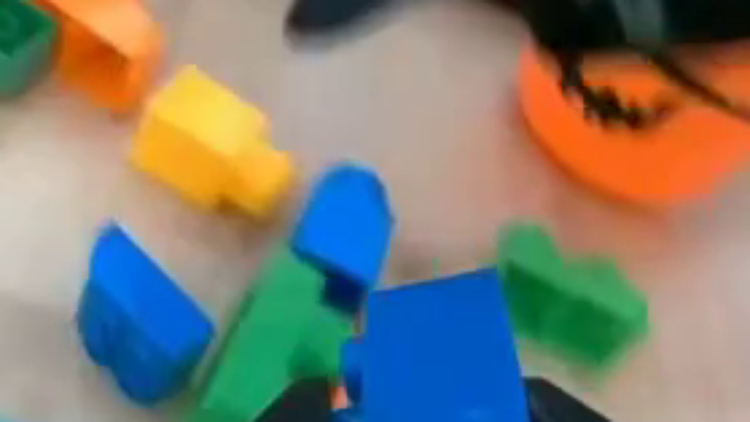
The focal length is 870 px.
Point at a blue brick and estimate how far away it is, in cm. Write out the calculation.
Location: (143, 323)
Endpoints: (90, 277), (189, 375)
Size in the image = √((189 − 90)² + (375 − 277)²) = 139 px
Real size ≈ 4.2 cm
Distance from the camera = focal length × real size ÷ size in the image = 870 × 4.2 ÷ 139 = 26.3 cm
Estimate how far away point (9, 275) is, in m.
0.284
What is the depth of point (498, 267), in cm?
33.8
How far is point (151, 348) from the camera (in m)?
0.255
